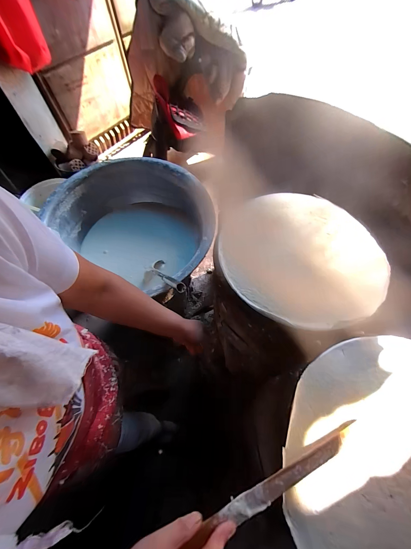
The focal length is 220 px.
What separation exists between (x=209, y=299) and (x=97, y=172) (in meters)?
0.941

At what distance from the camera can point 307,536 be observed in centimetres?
28.8

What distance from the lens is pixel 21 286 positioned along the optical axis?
0.710 ft

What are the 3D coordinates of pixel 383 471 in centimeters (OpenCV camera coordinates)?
(25.5, 28.2, 31.9)

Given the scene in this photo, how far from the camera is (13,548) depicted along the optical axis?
0.178m

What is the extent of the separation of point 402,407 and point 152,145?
6.650ft

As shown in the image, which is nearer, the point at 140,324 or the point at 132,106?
the point at 140,324

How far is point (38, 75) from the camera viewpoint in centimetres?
153.1

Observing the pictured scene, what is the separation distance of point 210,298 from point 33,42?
1.876m

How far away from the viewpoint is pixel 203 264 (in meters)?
1.640

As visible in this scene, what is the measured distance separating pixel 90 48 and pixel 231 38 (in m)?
1.194

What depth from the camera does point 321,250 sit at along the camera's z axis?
52.8 cm

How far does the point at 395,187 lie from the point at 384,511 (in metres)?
0.671

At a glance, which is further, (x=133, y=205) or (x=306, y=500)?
(x=133, y=205)

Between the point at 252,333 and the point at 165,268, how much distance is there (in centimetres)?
39.5

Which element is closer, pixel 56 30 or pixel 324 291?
pixel 324 291

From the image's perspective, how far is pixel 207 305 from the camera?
1.432 metres

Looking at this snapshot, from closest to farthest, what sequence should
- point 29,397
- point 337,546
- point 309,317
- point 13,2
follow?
point 29,397, point 337,546, point 309,317, point 13,2

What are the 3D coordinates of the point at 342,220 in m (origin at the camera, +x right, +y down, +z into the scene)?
(0.352, -0.138, 0.571)

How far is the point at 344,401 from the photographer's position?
14.35 inches

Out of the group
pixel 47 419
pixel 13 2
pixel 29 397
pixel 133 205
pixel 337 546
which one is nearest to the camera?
pixel 29 397

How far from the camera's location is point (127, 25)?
1856 millimetres

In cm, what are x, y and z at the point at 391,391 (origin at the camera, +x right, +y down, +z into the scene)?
(31.2, 19.6, 37.3)
